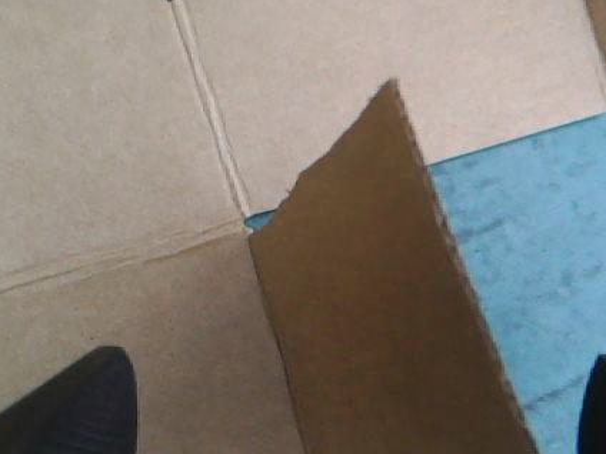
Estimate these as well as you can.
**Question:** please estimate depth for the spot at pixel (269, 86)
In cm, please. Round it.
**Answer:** Looks like 19 centimeters.

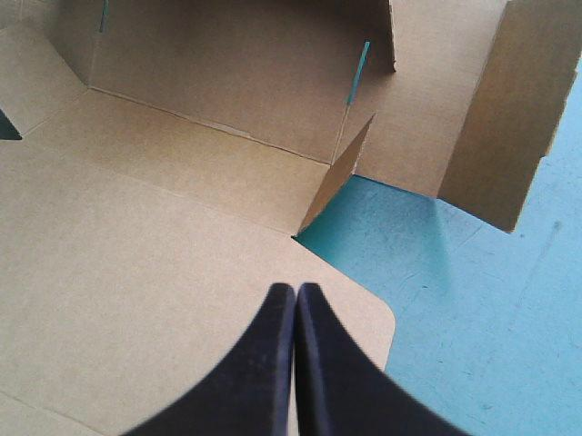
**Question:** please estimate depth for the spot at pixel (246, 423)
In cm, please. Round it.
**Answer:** Looks like 6 centimeters.

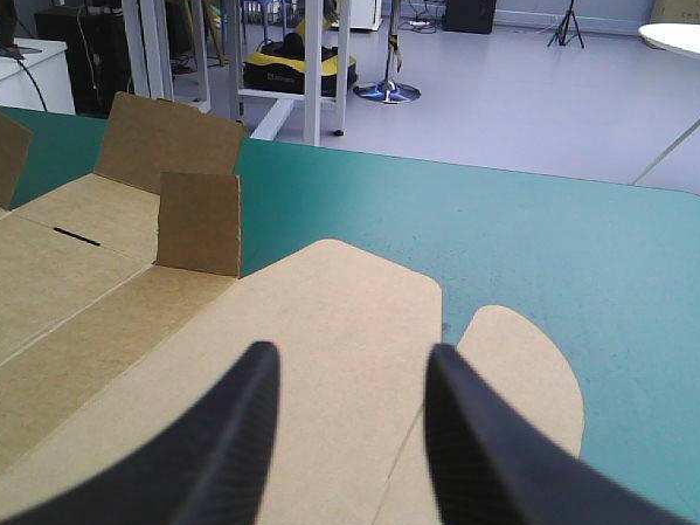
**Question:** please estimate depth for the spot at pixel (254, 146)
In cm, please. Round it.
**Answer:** Looks like 77 centimeters.

